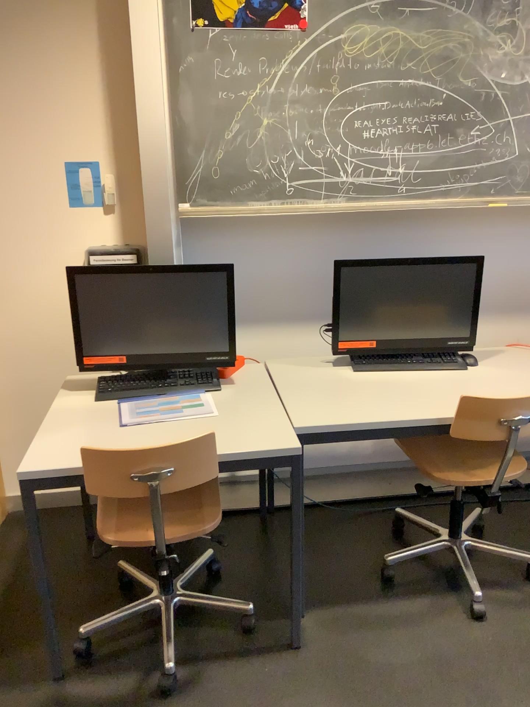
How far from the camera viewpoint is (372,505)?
8.81ft

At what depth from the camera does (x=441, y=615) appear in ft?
6.64

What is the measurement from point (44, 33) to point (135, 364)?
4.32 feet

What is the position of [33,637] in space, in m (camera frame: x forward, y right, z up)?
(2.01, -0.79, -1.00)

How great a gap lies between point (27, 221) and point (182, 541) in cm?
143

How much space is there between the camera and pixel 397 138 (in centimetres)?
229

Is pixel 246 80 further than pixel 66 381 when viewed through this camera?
No

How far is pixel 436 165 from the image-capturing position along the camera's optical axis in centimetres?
233

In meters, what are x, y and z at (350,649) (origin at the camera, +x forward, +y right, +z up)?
(1.91, 0.28, -0.99)

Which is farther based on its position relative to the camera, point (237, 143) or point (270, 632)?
point (237, 143)

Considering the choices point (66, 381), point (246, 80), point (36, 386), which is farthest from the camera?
point (36, 386)

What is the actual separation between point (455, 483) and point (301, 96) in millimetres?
1509

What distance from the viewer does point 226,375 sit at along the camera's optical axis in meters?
2.26

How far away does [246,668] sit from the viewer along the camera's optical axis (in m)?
1.85

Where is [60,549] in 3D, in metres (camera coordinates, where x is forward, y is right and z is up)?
(2.41, -0.83, -0.83)

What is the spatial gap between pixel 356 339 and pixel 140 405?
90cm

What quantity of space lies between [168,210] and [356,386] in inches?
38.3

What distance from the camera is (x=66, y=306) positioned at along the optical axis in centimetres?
256

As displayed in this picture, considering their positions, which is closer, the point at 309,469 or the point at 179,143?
the point at 179,143

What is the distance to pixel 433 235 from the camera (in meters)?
2.67

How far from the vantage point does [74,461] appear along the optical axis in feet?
5.44

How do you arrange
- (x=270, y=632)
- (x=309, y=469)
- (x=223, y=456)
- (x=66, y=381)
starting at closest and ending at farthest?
1. (x=223, y=456)
2. (x=270, y=632)
3. (x=66, y=381)
4. (x=309, y=469)

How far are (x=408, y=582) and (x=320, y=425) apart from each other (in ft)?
2.54
